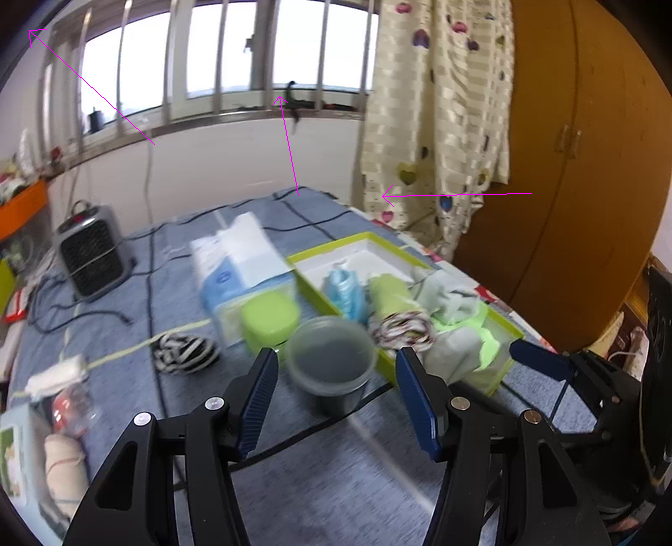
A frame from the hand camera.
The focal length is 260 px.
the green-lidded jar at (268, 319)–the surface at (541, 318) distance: 100.9 centimeters
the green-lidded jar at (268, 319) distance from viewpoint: 21.2 centimeters
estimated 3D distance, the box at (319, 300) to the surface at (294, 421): 13.3 centimeters
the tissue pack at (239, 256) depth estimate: 25.8 centimeters
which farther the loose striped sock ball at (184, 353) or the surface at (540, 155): the surface at (540, 155)
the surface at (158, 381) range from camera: 20.3 centimeters
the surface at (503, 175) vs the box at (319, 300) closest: the box at (319, 300)
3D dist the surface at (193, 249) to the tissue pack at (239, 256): 7.4 centimeters
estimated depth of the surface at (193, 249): 27.7 centimeters
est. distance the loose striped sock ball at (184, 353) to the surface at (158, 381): 4.9 centimeters
